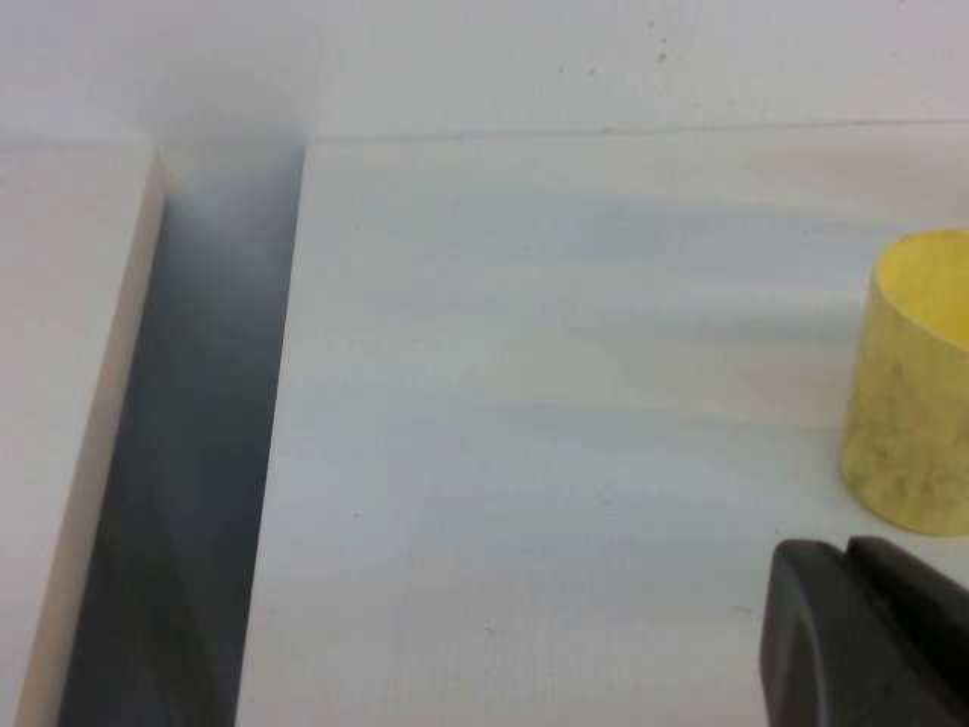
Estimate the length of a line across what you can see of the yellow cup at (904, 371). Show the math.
Real size ~ 10.2 cm
Endpoints: (904, 237), (904, 527)
Size in the image = 527 - 237 = 290 px
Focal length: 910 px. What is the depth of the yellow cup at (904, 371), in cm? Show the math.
Distance = focal length * real size / size in the image = 910 * 10.2 / 290 = 32.0 cm
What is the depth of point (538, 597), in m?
0.313
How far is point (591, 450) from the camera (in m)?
0.369
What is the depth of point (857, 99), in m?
0.608
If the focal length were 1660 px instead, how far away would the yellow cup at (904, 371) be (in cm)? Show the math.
Distance = focal length * real size / size in the image = 1660 * 10.2 / 290 = 58.4 cm
